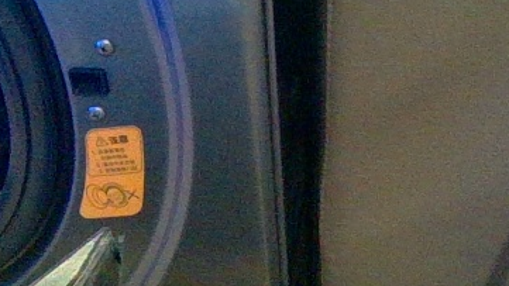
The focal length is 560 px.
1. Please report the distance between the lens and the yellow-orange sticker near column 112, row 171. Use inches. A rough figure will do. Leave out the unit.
12
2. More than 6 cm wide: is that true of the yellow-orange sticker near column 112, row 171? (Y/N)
N.
